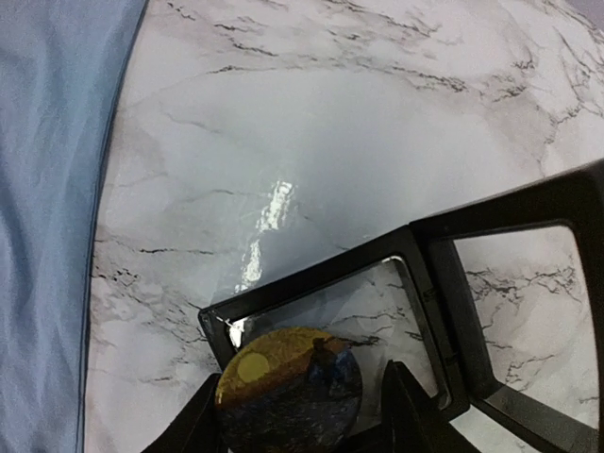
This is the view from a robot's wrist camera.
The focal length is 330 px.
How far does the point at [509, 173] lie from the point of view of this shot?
roughly 0.107 m
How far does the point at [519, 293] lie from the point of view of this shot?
roughly 0.102 m
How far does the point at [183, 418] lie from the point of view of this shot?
roughly 0.065 m
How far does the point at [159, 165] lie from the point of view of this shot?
roughly 0.104 m
